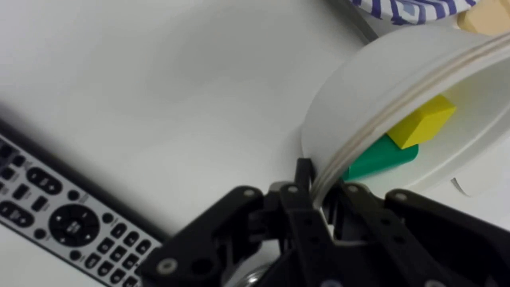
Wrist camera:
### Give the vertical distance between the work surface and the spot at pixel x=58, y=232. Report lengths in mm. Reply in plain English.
It's 22 millimeters up.

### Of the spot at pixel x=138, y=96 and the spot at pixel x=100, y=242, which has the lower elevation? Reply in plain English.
It's the spot at pixel x=138, y=96.

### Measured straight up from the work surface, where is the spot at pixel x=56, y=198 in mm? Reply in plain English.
It's 22 millimeters up.

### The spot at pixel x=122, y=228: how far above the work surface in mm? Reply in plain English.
Its height is 23 millimeters.

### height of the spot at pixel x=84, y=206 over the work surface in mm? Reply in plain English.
It's 22 millimeters up.

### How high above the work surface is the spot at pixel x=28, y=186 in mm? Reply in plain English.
Its height is 22 millimeters.

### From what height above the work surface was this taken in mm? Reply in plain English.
The camera is at 210 millimeters.

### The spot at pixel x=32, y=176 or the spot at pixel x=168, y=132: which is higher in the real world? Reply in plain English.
It's the spot at pixel x=32, y=176.

